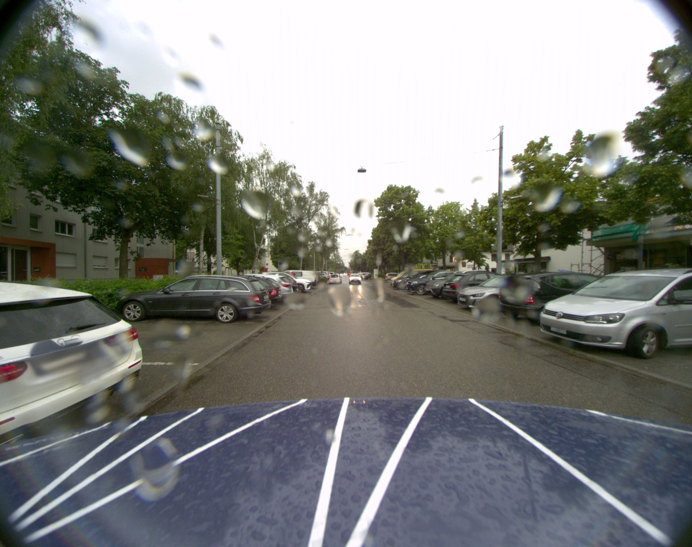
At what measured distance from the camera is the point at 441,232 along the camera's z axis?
33349 mm

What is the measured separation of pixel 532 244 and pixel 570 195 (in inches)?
203

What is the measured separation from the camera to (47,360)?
82.7 inches

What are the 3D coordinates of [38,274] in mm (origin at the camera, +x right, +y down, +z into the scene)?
(-19613, -138, 15405)

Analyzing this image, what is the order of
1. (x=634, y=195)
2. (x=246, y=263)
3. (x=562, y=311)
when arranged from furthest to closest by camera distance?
(x=246, y=263) > (x=634, y=195) > (x=562, y=311)

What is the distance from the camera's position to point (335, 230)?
46071mm

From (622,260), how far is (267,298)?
25292 mm

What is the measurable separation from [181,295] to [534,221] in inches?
805

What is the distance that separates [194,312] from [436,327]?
24.6 ft

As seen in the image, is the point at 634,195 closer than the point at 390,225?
Yes

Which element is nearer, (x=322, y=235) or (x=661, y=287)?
(x=661, y=287)

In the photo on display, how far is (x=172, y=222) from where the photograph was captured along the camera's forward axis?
66.7 ft

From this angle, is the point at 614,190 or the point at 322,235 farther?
the point at 322,235

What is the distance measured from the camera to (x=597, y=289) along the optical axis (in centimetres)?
586

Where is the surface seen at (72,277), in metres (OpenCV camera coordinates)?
(-23.86, 0.08, 21.11)

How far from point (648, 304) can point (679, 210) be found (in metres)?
12.1

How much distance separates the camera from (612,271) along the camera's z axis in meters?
18.8

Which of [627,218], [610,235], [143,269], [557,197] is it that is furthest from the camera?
[143,269]

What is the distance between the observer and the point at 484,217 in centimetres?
2002

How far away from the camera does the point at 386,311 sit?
10657 millimetres

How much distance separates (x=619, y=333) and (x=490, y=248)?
1005 inches

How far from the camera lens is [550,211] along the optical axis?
15583mm

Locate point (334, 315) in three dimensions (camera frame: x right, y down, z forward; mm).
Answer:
(-520, 1582, 9800)
